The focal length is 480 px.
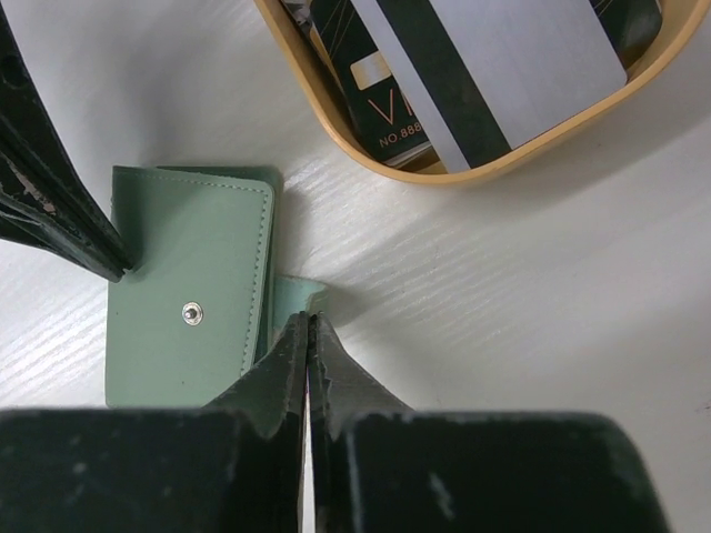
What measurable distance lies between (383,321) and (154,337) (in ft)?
0.30

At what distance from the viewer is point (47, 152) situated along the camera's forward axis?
0.14 metres

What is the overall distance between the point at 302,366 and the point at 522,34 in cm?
11.3

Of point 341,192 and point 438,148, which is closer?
point 438,148

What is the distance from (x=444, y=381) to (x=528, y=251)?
0.177 feet

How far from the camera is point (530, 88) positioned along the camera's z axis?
0.14 metres

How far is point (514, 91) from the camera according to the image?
145 millimetres

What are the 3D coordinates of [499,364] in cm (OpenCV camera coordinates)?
(4.9, 3.4, 17.1)

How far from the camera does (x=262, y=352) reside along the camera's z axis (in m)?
0.19

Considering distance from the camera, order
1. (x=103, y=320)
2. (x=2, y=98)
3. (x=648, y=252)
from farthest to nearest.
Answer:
(x=103, y=320) > (x=648, y=252) > (x=2, y=98)

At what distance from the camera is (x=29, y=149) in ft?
0.45

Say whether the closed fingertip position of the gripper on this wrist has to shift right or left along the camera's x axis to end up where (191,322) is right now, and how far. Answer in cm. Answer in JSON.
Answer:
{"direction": "left", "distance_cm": 4.8}

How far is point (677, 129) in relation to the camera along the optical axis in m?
0.15

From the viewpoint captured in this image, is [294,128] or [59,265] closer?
[294,128]

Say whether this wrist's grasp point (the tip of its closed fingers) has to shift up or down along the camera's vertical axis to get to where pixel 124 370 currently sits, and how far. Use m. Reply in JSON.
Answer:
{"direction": "down", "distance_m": 0.026}

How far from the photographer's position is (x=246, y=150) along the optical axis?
0.620 feet

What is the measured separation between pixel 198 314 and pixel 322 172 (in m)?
0.07

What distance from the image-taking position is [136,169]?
7.11 inches

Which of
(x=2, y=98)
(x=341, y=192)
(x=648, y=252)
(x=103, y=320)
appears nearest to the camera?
(x=2, y=98)

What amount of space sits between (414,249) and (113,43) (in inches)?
6.26

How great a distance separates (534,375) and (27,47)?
0.863 ft

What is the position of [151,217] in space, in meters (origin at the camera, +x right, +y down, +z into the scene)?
(-0.079, -0.019, 0.181)

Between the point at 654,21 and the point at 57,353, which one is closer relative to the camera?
the point at 654,21

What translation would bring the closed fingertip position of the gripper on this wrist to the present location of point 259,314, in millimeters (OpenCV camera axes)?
(-21, 1, 26)

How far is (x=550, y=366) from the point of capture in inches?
6.56

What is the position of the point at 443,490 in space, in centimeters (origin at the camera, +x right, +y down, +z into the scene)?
(0.6, 1.4, 3.1)

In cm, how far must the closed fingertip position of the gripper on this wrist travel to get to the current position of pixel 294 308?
3.9
